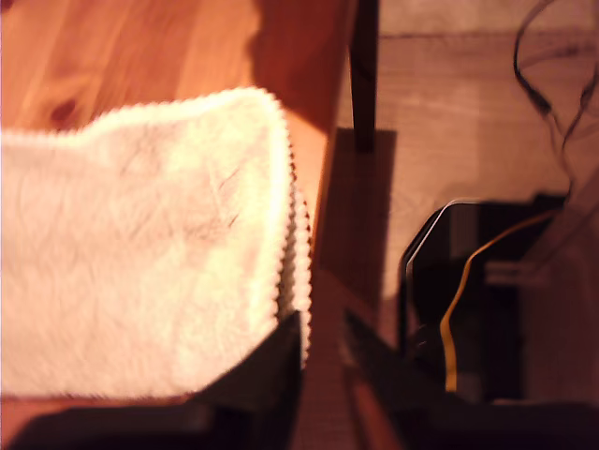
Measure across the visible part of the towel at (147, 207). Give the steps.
Actual size ≈ 14.5 cm
Opposite edges: (147, 105), (147, 397)
Apparent size = 397 - 105 = 292 px
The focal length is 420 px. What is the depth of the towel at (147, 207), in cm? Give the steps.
Distance = focal length · actual size / apparent size = 420 · 14.5 / 292 = 20.9 cm
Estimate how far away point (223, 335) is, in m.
0.183
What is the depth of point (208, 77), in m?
0.231
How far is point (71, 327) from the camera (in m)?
0.201
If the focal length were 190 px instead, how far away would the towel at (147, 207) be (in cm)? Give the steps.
Distance = focal length · actual size / apparent size = 190 · 14.5 / 292 = 9.4 cm
